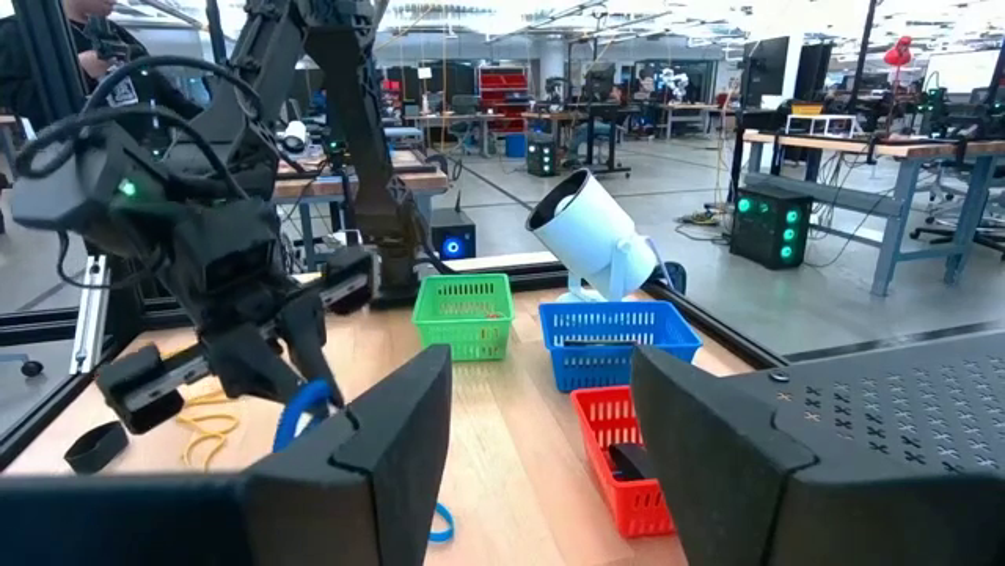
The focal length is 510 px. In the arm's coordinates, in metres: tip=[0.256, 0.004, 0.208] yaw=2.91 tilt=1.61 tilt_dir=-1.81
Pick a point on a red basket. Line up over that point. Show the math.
Red basket: at (605, 409)
Going straight down, the gripper lands: below the picture
Error right in the picture: about 0.071 m
Error up in the picture: about 0.267 m
Picture right, in the arm's axes = (cos(yaw), sin(yaw)) = (cos(2.91), sin(2.91)) = (-0.973, 0.230)
Picture up, in the arm's axes = (-sin(yaw), cos(yaw)) = (-0.230, -0.973)
Move = error right * picture right + error up * picture up = 0.071 * (-0.973, 0.230) + 0.267 * (-0.230, -0.973) = (-0.130, -0.243) m
New position = tip + move = (0.256, 0.004) + (-0.130, -0.243) = (0.126, -0.239) m
Distance to move = sqrt((-0.130)^2 + (-0.243)^2) = 0.276 m
Already lined up (within 0.02 m)? 0.276 >= 0.02, so no
